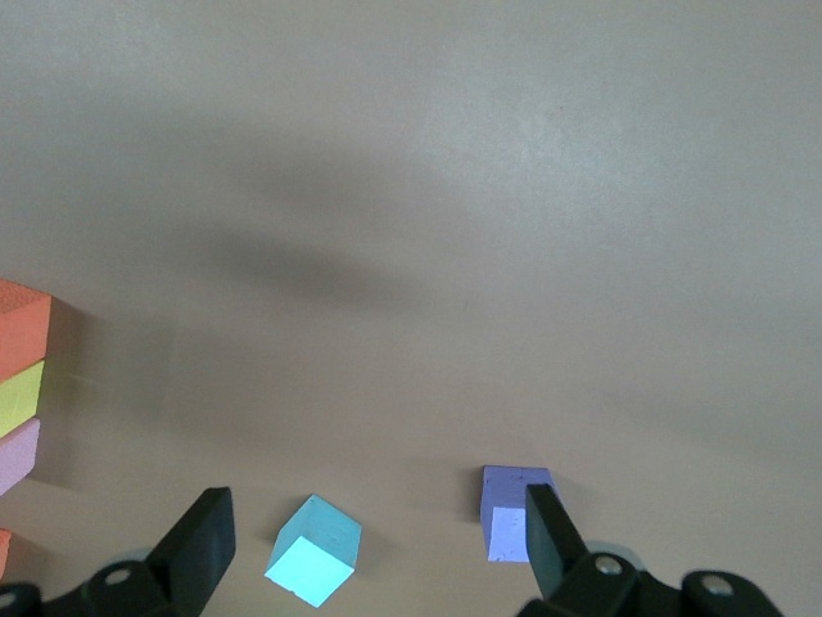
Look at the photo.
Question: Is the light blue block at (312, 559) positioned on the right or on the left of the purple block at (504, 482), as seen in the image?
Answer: Left.

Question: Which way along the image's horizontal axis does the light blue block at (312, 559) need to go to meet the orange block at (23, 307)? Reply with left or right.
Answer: Left.

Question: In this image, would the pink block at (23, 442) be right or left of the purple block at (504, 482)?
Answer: Left.

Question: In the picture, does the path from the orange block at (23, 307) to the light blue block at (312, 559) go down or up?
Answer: Down.

